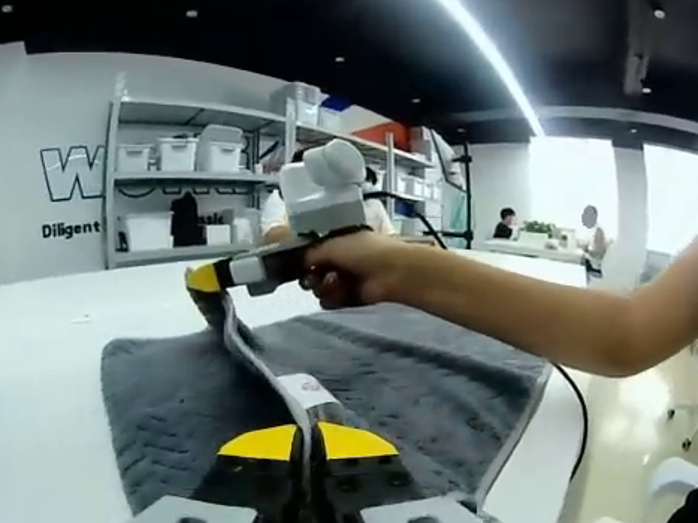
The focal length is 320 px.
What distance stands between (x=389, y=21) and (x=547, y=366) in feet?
11.559

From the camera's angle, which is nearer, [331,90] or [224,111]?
[224,111]

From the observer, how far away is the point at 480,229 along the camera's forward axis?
5490mm

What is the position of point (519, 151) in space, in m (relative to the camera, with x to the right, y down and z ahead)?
(3.184, -2.032, 4.977)

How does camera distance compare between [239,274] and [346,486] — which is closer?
[346,486]

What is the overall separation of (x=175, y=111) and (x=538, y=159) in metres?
5.537

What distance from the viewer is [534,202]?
15.974 ft

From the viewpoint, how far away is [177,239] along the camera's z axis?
2.495 meters

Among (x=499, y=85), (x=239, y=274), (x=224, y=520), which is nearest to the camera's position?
(x=224, y=520)

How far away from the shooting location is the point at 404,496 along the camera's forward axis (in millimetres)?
61

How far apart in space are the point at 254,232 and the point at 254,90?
1.861 m

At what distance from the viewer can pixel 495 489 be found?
142mm

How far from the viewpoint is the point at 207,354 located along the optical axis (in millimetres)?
284

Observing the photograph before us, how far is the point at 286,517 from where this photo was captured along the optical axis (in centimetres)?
5.6

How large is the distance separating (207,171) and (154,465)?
2.690 metres

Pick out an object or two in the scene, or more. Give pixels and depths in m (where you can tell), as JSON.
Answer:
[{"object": "black cable", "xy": [576, 390]}, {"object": "dark grey towel", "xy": [417, 375], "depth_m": 0.277}]

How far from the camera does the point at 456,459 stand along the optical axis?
16.2 centimetres

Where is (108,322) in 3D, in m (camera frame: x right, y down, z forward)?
(-0.367, 0.089, 0.377)
